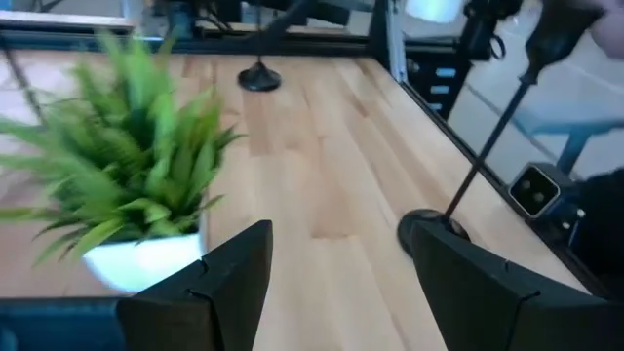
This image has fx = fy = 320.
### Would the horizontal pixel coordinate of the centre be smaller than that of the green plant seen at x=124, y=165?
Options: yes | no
no

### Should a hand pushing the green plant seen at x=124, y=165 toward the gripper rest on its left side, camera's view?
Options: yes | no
yes

